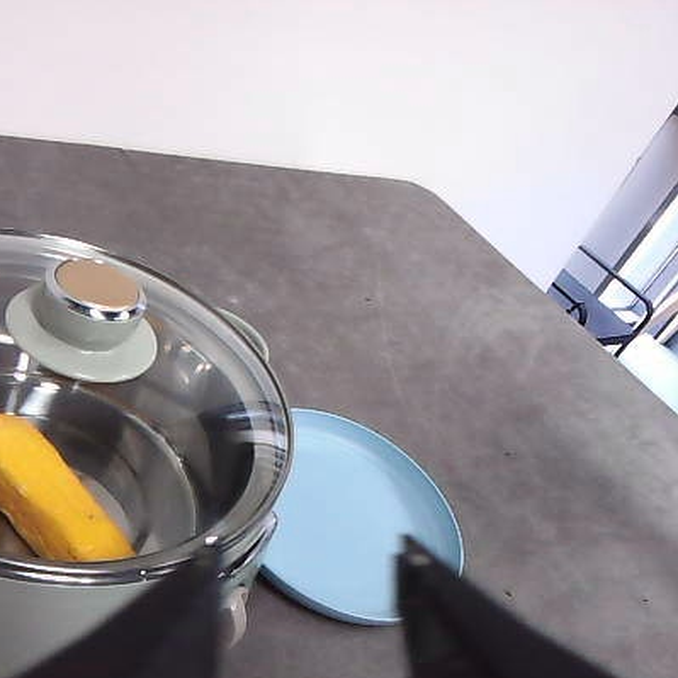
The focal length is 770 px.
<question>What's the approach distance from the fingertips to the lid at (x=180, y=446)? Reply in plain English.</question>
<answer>Ignoring sideways offset, the lid at (x=180, y=446) is ahead of the fingertips along the approach axis by 325 millimeters.</answer>
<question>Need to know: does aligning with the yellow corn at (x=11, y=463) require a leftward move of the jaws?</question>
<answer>Yes</answer>
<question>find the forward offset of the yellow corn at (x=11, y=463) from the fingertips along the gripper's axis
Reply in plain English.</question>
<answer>Ignoring sideways offset, the yellow corn at (x=11, y=463) is ahead of the fingertips along the approach axis by 244 millimeters.</answer>
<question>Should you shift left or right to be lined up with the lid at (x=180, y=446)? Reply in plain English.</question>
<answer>Compared with the jaws, the lid at (x=180, y=446) is off to the left.</answer>
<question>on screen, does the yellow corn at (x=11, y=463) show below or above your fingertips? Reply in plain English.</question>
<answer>In the picture, the yellow corn at (x=11, y=463) is above the fingertips.</answer>
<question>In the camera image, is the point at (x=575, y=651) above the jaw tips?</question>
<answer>No.</answer>
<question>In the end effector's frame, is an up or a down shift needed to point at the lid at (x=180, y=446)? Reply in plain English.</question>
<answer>In the gripper's own frame, the vertical direction toward the lid at (x=180, y=446) is down.</answer>
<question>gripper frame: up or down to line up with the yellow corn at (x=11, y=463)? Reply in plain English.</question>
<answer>In the gripper's frame, pointing straight at the yellow corn at (x=11, y=463) requires the gripper to move down.</answer>
